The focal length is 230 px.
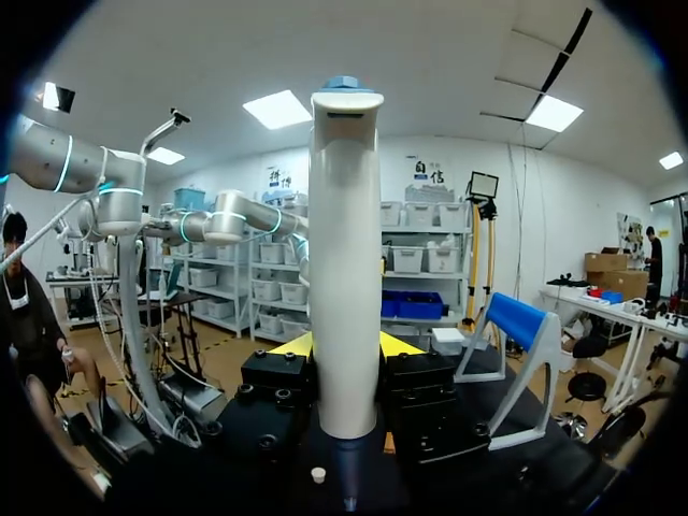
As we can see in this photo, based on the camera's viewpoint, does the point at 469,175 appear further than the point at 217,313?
No

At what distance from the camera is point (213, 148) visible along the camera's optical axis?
281.8cm

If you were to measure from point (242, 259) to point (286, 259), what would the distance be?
0.71 meters

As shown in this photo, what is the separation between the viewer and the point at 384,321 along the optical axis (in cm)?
237.5

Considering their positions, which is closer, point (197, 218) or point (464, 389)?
point (464, 389)

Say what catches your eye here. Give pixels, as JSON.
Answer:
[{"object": "pipette", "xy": [346, 270]}]

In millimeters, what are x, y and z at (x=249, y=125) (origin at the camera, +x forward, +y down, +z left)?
(2319, -1573, 1233)

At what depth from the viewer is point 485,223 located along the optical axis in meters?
2.29

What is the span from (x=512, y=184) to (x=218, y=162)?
181.70 inches

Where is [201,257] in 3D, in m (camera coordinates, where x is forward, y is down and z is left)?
(2.780, 0.087, 2.124)

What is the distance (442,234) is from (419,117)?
52.67 inches

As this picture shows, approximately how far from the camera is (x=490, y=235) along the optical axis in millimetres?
1932

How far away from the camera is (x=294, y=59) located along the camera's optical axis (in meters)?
1.31

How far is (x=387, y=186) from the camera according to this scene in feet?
8.62

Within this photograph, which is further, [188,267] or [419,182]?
[188,267]

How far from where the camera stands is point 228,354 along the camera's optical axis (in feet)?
6.52

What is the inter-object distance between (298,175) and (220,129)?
1290mm

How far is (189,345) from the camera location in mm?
1906
